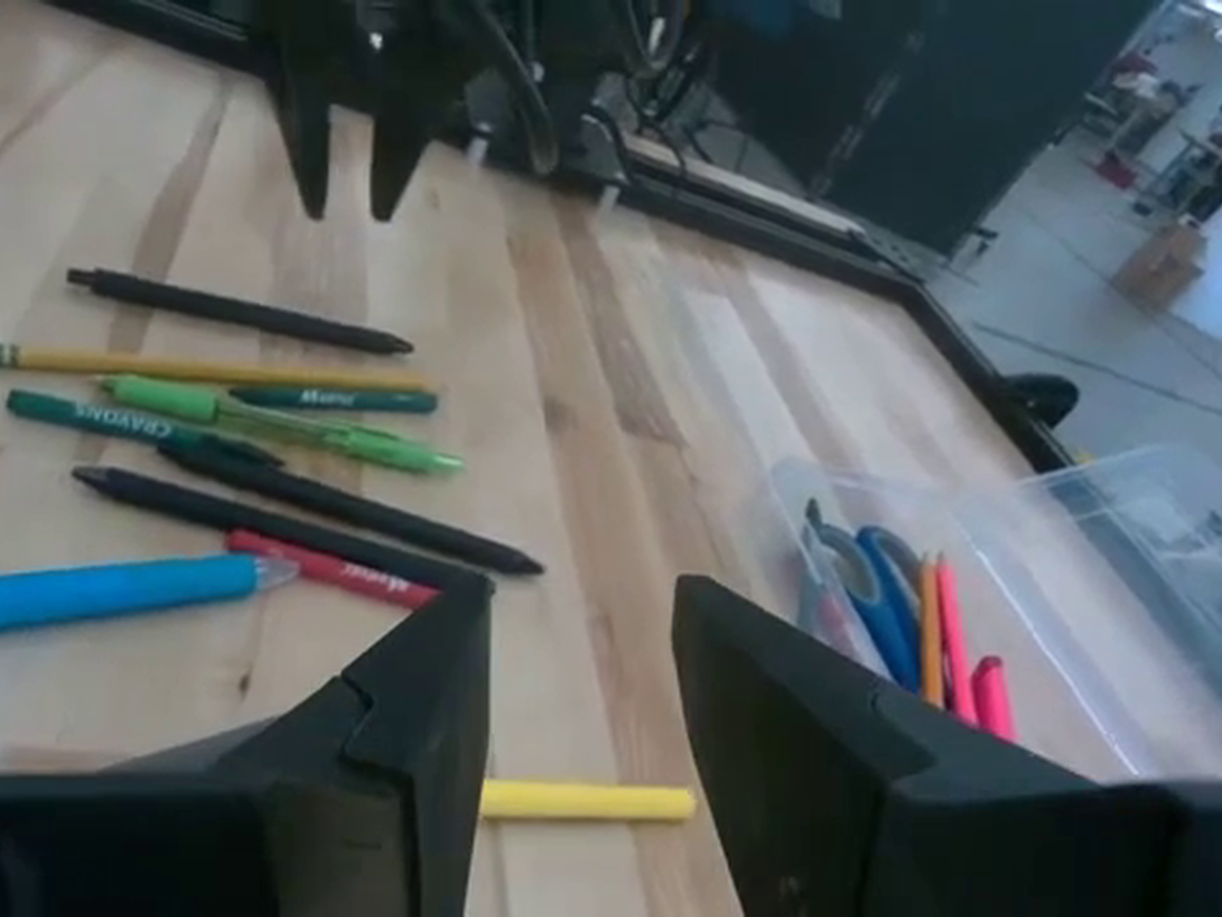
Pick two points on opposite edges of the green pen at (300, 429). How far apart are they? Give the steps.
Physical span ≈ 13.8 cm
Edge pixels: (100, 383), (462, 467)
Span in the image = √((462 − 100)² + (467 − 383)²) = 372 px
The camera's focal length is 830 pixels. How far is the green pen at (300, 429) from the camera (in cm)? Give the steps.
Distance from the camera = focal length × physical span / span in the image = 830 × 13.8 / 372 = 30.8 cm
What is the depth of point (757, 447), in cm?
46.0
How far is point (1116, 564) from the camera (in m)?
0.531
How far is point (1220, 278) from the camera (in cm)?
372.6
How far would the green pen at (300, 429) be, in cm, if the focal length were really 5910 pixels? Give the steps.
Distance from the camera = focal length × physical span / span in the image = 5910 × 13.8 / 372 = 219.2 cm
